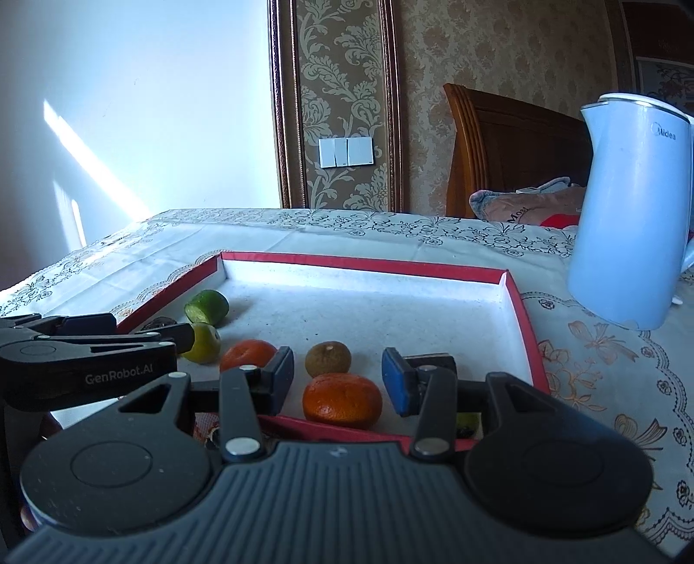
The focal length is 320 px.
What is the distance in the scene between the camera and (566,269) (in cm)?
35.2

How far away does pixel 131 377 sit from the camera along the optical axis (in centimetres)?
11.2

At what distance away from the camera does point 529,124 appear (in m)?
1.143

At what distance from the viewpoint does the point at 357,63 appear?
33.64 inches

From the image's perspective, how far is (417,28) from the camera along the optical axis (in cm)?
90.7

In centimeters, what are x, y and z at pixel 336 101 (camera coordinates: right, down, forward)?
(-0.2, -52.5, 88.1)

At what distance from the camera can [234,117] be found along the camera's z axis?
83.8cm

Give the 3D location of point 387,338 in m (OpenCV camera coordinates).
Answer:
(0.041, 0.052, 0.257)

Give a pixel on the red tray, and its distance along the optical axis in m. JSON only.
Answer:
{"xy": [518, 299], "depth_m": 0.235}

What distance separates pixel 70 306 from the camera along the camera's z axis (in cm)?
33.0

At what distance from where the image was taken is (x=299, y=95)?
83.4 cm

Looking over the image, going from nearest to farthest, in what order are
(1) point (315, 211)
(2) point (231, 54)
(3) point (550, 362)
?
(3) point (550, 362) < (1) point (315, 211) < (2) point (231, 54)

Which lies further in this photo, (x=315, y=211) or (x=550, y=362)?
(x=315, y=211)

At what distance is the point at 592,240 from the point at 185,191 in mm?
993

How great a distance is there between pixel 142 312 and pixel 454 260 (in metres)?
0.359

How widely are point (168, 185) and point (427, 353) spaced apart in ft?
3.026

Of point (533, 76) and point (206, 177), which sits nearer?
point (206, 177)

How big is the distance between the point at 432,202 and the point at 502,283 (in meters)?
0.981
